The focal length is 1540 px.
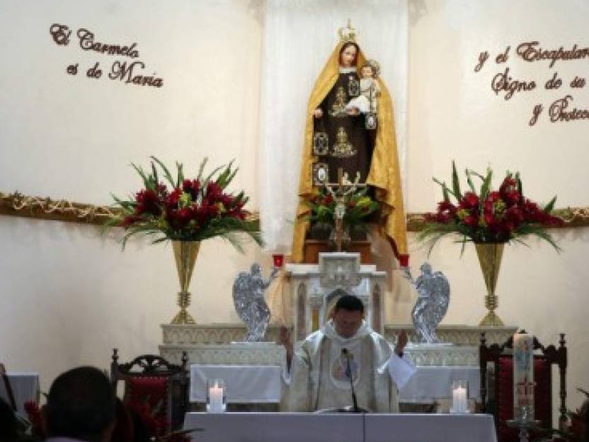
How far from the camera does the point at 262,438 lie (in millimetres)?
8870

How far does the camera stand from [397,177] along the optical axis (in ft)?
48.1

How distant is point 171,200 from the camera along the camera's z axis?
13287mm

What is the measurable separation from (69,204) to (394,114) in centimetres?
332

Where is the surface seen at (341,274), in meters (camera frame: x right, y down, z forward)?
(0.40, 0.47, 13.31)

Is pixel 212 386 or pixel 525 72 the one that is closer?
pixel 212 386

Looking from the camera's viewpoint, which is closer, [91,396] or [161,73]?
[91,396]

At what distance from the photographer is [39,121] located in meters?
14.5

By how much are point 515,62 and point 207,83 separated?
308cm

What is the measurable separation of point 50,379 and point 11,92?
269 centimetres

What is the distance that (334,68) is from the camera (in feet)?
48.7

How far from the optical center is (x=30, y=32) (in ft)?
47.6

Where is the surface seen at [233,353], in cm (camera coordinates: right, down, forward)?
(-51, 111, 1284)

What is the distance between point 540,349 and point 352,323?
2647mm

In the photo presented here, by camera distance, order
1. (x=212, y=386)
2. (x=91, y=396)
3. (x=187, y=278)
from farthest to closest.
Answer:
(x=187, y=278) > (x=212, y=386) > (x=91, y=396)

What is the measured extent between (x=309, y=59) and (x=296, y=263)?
2294 mm

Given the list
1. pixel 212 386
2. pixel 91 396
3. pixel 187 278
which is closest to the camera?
pixel 91 396

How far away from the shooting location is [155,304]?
14789 millimetres

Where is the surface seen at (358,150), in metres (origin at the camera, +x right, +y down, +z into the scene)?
(0.61, -0.68, 14.66)

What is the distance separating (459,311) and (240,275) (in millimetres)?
2832

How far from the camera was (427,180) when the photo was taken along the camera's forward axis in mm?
15390

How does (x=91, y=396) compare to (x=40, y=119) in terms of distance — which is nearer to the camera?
(x=91, y=396)

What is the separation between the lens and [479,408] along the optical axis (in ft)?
40.0
